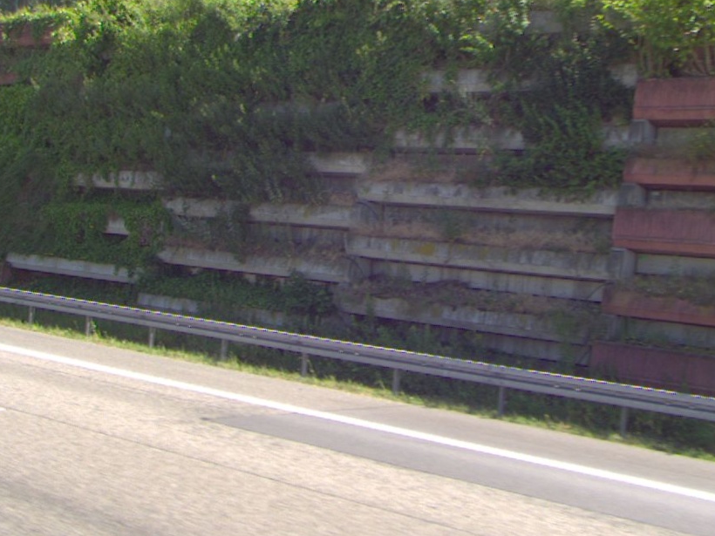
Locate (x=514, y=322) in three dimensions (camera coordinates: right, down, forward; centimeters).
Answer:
(312, 105, 1692)

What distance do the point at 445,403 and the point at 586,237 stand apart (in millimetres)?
4547

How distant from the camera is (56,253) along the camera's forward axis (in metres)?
24.3

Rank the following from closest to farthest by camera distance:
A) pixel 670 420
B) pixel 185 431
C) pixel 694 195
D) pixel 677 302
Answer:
pixel 185 431, pixel 670 420, pixel 677 302, pixel 694 195

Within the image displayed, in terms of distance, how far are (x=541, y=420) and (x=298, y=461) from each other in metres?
7.87

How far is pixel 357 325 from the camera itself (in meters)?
18.3

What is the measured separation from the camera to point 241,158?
20724mm

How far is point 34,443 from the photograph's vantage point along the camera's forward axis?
23.9 ft

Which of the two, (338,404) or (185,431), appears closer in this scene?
(185,431)

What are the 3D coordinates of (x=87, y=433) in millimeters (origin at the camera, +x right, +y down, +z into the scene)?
(-2521, 1497, 8045)

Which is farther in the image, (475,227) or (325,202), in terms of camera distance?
(325,202)

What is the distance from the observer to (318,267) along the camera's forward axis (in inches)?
775

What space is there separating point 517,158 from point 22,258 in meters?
15.0

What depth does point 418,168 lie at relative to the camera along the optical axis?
736 inches

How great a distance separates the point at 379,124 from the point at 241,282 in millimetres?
5282

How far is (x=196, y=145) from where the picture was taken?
2284 centimetres

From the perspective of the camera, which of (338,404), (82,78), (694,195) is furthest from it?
(82,78)

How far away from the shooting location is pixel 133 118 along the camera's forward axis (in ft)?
78.5

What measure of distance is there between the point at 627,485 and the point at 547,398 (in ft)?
22.9

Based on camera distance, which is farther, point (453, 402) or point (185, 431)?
point (453, 402)

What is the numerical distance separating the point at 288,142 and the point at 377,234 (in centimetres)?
361

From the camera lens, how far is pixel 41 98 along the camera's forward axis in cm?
2590

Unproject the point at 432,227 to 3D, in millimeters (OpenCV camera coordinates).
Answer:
(1630, -836, 18697)
